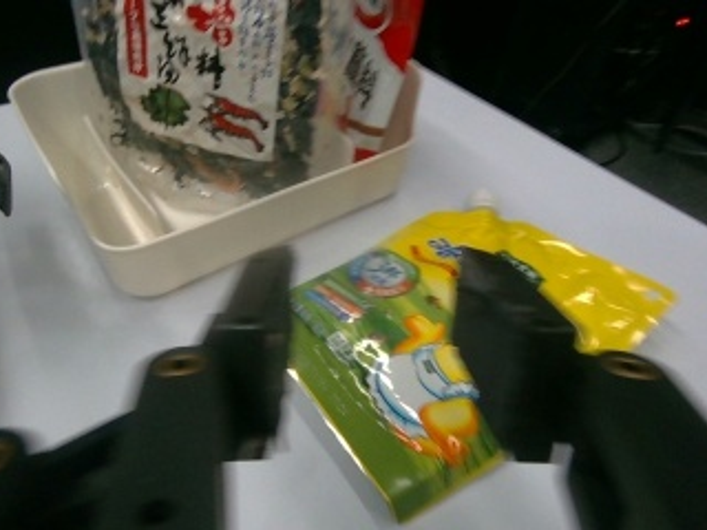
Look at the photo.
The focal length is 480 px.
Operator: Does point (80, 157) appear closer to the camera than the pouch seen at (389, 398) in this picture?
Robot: no
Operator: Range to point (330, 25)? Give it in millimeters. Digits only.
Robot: 246
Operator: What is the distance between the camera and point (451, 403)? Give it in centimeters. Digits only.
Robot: 23.0
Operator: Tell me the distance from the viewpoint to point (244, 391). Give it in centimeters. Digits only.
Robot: 7.4
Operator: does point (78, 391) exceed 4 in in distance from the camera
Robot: yes
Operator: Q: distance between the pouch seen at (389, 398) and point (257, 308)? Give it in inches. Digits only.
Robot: 6.5
